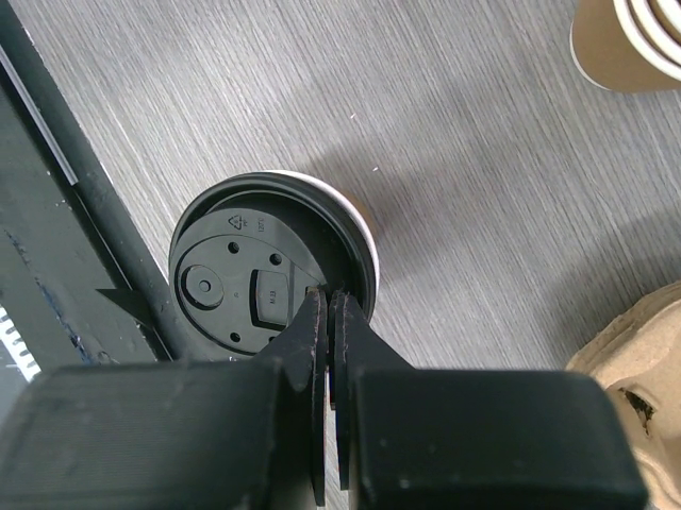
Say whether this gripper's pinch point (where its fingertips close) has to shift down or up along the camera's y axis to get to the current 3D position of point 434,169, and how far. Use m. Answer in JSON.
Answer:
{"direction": "up", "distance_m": 0.069}

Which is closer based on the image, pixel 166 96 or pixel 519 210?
pixel 519 210

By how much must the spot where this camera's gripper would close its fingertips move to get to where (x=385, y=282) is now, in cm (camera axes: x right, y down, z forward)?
(3.1, 0.0, 12.2)

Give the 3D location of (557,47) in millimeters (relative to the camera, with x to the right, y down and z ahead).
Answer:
(116, -112, 223)

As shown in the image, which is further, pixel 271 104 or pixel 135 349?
pixel 135 349

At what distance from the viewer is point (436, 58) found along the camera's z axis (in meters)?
0.236

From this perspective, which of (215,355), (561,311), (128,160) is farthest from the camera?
(128,160)

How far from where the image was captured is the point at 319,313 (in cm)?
12.0

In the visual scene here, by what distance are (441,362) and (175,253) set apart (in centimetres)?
18.8

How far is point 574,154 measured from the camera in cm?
23.3

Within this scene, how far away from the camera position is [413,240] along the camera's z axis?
0.858 ft

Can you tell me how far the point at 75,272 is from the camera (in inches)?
12.42

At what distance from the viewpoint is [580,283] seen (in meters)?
0.247

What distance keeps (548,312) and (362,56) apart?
0.627ft

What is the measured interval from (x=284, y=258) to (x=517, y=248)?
0.162 meters

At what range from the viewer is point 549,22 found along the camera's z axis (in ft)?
0.726

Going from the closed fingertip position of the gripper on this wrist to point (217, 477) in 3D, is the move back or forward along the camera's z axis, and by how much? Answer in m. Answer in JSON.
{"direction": "back", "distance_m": 0.114}

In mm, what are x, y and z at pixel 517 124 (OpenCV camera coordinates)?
(100, -74, 235)

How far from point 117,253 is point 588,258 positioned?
0.327 m

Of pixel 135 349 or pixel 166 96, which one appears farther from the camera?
pixel 135 349

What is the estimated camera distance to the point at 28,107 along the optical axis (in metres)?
0.304

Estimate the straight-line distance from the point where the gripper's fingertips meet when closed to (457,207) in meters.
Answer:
0.134

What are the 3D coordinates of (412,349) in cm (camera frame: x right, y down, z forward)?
(4.7, 6.3, 27.8)

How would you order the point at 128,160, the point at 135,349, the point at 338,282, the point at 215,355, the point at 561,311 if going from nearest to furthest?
1. the point at 338,282
2. the point at 215,355
3. the point at 561,311
4. the point at 128,160
5. the point at 135,349

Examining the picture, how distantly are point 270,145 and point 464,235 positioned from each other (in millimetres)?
134

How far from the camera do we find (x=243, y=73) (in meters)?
0.259
